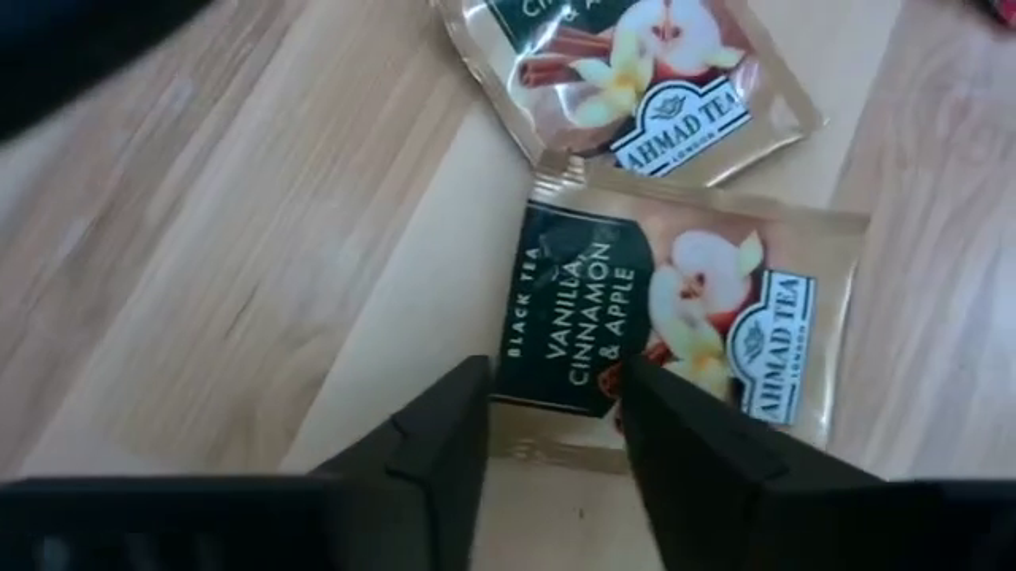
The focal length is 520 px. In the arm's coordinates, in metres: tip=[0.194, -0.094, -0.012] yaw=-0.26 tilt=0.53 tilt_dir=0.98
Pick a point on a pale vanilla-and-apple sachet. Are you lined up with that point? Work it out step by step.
Pale vanilla-and-apple sachet: pixel (667, 310)
Going straight down, the gripper lands at: (559, 379)
Offset right in the image ≈ 0.021 m
Offset up in the image ≈ 0.014 m
Image right, in the arm's axes = (cos(yaw), sin(yaw)) = (cos(-0.26), sin(-0.26)) = (0.966, -0.257)
Image up, in the arm's axes = (-sin(yaw), cos(yaw)) = (0.257, 0.966)
Move = offset right × image right + offset up × image up = 0.021 × (0.966, -0.257) + 0.014 × (0.257, 0.966) = (0.024, 0.008) m
Target = tip + move = (0.194, -0.094) + (0.024, 0.008) = (0.218, -0.086) m
Distance to move = √(0.024² + 0.008²) = 0.025 m
Lined up (within 0.02 m)? 0.025 ≥ 0.02, so no
